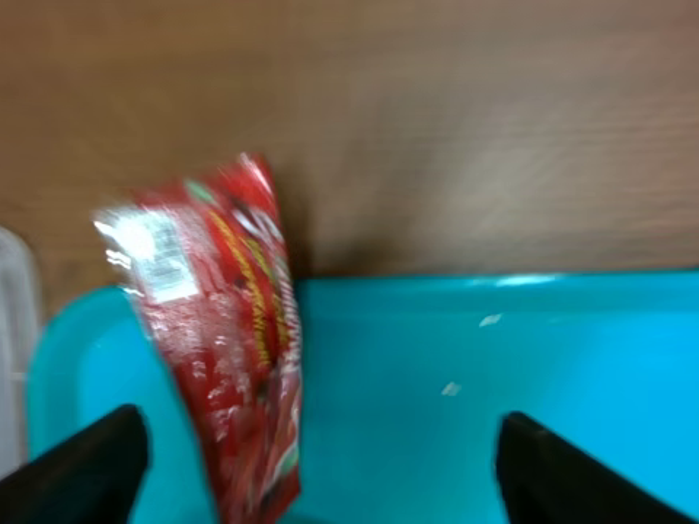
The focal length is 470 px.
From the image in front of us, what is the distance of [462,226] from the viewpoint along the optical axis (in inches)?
7.48

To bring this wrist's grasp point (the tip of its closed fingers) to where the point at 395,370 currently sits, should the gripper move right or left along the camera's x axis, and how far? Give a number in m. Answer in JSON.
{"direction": "right", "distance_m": 0.025}

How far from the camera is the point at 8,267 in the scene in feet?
0.667

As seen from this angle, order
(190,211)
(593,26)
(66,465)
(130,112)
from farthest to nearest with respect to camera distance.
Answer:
(130,112), (593,26), (190,211), (66,465)

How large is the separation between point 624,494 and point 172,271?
14.3 centimetres

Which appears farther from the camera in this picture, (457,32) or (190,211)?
(457,32)

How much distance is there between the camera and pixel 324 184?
196mm

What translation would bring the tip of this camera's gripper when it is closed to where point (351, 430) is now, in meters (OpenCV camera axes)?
(0.007, 0.036, 0.101)

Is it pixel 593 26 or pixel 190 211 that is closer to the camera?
pixel 190 211

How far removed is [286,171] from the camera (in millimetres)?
198

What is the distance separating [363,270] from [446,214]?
4.0 cm

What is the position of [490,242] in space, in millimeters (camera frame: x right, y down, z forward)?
(55, -8, 189)

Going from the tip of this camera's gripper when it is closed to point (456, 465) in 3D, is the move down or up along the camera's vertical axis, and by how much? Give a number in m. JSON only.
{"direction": "down", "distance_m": 0.048}

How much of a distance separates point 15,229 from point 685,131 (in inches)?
11.24

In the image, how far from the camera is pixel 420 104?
19.0cm

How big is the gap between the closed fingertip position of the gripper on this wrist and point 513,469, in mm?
38

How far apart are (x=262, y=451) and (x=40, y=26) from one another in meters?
0.213

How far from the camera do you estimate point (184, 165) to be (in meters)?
0.203

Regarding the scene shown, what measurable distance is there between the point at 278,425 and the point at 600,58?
0.590 feet

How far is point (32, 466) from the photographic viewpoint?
0.210ft

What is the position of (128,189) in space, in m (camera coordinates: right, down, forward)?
(-0.099, -0.032, 0.207)

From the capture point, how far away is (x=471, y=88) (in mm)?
188

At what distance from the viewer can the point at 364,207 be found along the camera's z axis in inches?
7.66

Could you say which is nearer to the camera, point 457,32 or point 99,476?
point 99,476

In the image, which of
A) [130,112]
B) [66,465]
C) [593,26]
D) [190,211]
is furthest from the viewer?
[130,112]

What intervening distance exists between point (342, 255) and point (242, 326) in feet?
0.174

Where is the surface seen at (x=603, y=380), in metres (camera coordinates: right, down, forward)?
(0.096, 0.045, 0.184)
